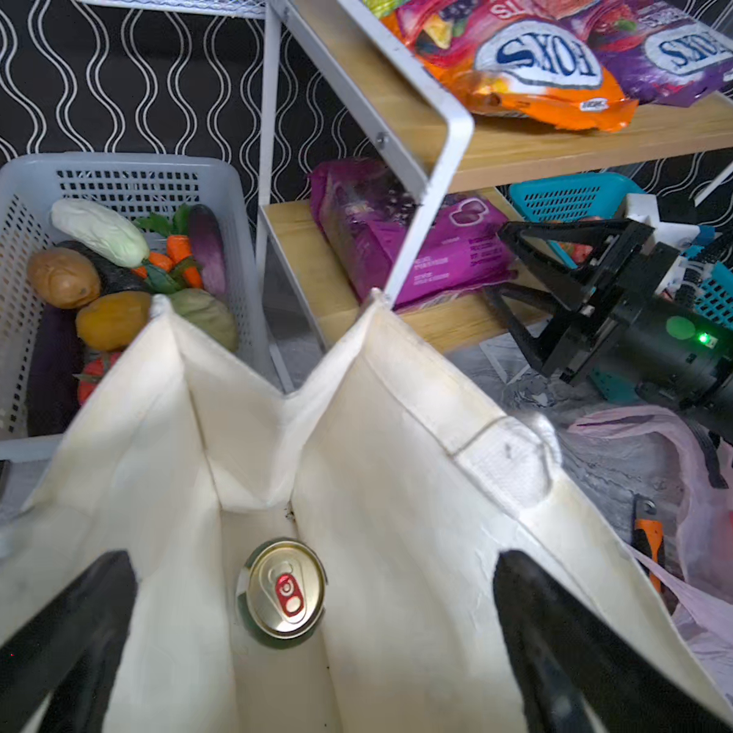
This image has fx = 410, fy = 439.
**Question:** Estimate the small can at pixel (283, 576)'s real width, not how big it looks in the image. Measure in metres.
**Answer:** 0.060 m.

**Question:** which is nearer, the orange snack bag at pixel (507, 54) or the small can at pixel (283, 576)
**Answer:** The orange snack bag.

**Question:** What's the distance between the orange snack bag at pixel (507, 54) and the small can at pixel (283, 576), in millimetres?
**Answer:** 316 mm.

